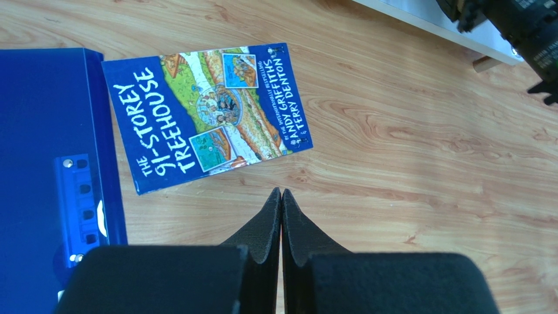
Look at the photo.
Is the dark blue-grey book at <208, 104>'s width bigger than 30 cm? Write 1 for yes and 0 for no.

0

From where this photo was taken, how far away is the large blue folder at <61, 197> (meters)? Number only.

0.252

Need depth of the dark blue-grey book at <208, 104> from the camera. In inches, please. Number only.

11.8

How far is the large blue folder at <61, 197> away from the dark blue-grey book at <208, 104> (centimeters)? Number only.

16.0

